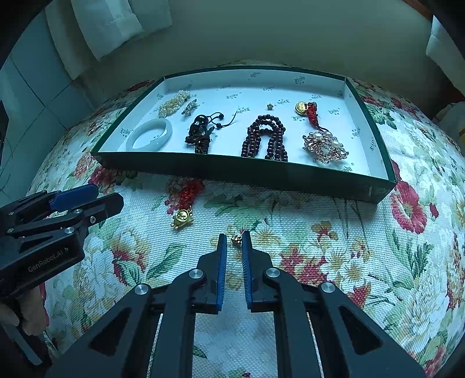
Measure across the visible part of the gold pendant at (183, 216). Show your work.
Physical span ≈ 1.8 cm
Endpoints: (172, 221), (192, 213)
Span in pixels = √((192 − 172)² + (221 − 213)²) = 22 px
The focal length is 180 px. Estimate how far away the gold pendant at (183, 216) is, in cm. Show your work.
Distance = focal length × physical span ÷ span in pixels = 180 × 1.8 ÷ 22 = 14.7 cm
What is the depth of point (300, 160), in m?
0.16
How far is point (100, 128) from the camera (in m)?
0.28
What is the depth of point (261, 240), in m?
0.13
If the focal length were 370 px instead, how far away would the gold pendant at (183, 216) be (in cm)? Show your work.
Distance = focal length × physical span ÷ span in pixels = 370 × 1.8 ÷ 22 = 30.3 cm
